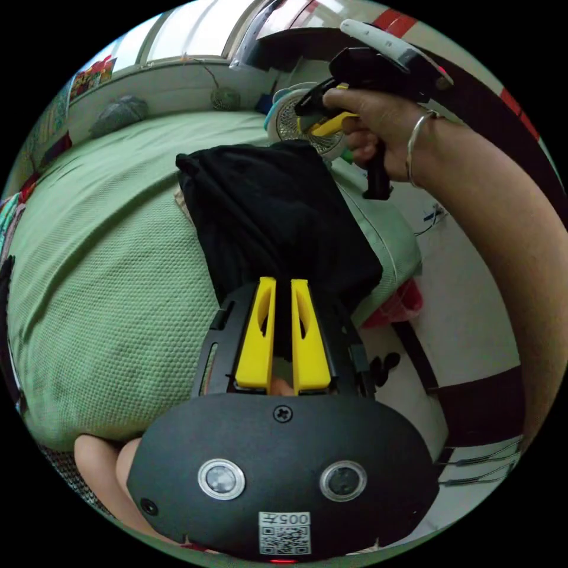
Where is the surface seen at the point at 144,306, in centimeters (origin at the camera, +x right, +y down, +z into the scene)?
(-18.0, 2.2, 16.2)

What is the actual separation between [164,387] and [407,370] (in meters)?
1.29

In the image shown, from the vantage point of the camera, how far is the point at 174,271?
194 mm

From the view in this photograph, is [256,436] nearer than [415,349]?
Yes

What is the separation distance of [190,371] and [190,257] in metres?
0.15

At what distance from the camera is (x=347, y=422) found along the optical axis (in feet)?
0.14

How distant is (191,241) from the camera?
8.67 inches

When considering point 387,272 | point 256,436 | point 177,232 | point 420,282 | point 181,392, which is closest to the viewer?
point 256,436

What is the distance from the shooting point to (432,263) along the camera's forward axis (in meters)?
0.67

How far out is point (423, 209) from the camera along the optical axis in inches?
24.25

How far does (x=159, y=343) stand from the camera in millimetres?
154

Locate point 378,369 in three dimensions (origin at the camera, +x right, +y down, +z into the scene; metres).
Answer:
(0.528, 0.467, 0.812)

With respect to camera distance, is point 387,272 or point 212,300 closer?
point 212,300

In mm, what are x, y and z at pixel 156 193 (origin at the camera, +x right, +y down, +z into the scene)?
(-255, -184, 229)

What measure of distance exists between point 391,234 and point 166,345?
0.59 metres

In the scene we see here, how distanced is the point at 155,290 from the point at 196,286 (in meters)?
0.06

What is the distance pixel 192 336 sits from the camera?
0.17m

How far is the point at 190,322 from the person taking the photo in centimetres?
17.7

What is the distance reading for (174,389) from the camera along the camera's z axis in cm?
14.5

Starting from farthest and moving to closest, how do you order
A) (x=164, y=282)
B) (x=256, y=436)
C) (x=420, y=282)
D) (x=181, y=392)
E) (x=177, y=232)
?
(x=420, y=282) → (x=177, y=232) → (x=164, y=282) → (x=181, y=392) → (x=256, y=436)

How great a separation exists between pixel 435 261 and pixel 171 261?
3.431 feet

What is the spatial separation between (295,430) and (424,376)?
1405 mm

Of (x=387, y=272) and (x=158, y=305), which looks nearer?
(x=158, y=305)
